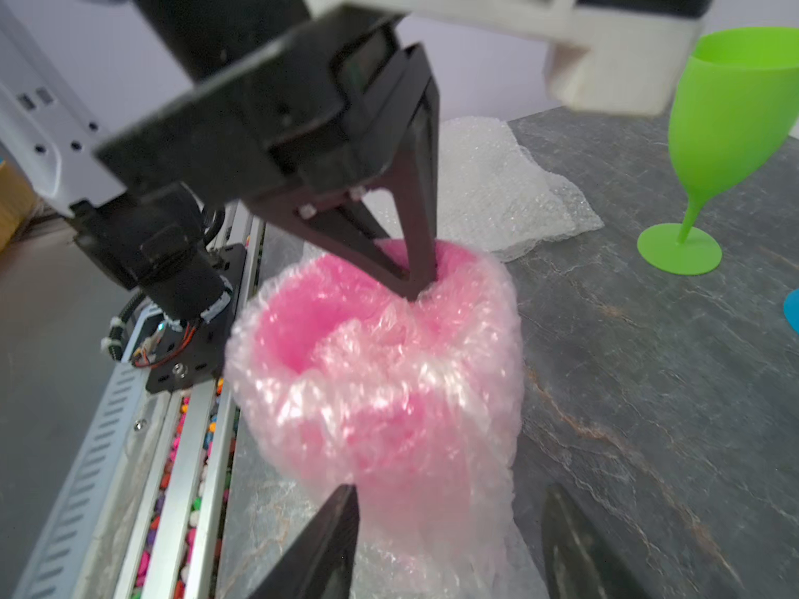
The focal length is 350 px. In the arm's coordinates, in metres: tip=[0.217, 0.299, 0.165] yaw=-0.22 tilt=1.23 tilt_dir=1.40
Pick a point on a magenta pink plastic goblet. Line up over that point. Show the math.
Magenta pink plastic goblet: pixel (290, 326)
Spot straight below the gripper: (486, 595)
Error right in the picture ≈ -0.057 m
Error up in the picture ≈ 0.055 m
Picture right, in the arm's axes = (cos(yaw), sin(yaw)) = (cos(-0.22), sin(-0.22)) = (0.976, -0.218)
Picture up, in the arm's axes = (-sin(yaw), cos(yaw)) = (0.218, 0.976)
Move = error right · picture right + error up · picture up = -0.057 · (0.976, -0.218) + 0.055 · (0.218, 0.976) = (-0.044, 0.066) m
Goal = tip + move = (0.217, 0.299) + (-0.044, 0.066) = (0.173, 0.365) m
Length of the move = √((-0.044)² + 0.066²) = 0.079 m
Lined up already (within 0.02 m)? 0.079 ≥ 0.02, so no
